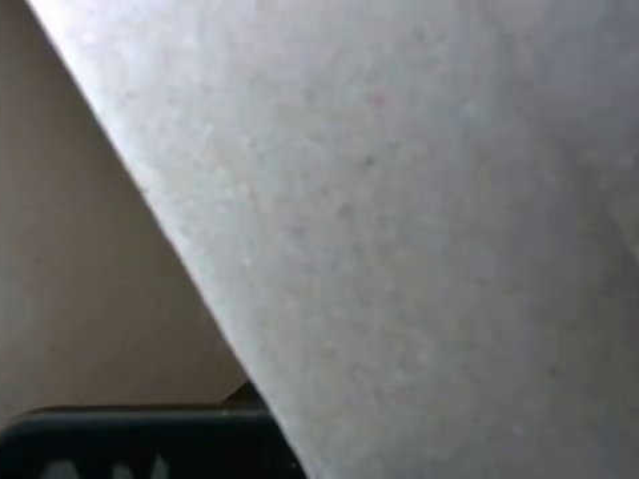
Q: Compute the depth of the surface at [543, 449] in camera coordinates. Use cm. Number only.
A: 2.9
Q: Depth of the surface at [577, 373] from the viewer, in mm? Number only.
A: 29
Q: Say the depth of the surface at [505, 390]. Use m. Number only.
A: 0.030
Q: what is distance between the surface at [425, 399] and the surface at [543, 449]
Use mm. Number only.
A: 8
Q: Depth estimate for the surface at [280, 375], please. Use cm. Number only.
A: 3.2
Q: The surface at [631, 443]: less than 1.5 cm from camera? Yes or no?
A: No
